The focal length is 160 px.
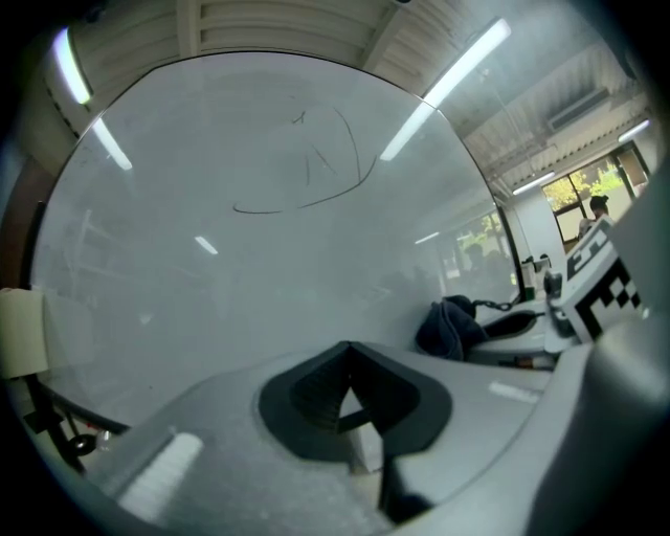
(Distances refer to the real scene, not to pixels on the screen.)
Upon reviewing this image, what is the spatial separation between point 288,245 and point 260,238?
0.151 ft

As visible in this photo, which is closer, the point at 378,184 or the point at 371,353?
the point at 371,353

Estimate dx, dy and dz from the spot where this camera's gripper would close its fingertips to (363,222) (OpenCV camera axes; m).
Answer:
(0.033, -0.141, 0.188)

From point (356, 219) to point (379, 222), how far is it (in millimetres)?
52

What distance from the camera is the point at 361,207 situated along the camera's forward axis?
0.302 meters

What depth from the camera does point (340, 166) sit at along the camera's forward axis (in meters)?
0.308

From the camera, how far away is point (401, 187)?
0.354 m

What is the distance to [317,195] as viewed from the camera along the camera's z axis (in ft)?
0.910

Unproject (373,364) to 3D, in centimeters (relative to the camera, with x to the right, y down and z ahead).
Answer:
(1.7, 5.4, 7.9)

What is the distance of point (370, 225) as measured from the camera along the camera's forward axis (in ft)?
0.989

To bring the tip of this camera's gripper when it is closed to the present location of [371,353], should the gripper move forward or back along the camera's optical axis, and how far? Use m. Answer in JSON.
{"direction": "back", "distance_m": 0.022}

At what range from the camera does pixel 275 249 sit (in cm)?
23.3

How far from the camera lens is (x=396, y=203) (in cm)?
33.7

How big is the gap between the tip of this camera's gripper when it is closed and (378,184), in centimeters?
33.5

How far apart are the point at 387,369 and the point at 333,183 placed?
31.6cm

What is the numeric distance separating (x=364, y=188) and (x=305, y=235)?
168 mm

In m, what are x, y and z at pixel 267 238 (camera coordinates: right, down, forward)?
(-0.118, -0.047, 0.232)

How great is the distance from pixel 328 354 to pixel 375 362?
0.029 meters

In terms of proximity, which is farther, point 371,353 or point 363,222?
point 363,222

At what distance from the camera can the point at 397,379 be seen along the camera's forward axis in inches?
2.48

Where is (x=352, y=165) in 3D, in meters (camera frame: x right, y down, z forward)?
(0.021, -0.229, 0.318)

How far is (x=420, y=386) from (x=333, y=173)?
35.2 centimetres

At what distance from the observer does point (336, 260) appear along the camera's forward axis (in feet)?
0.863
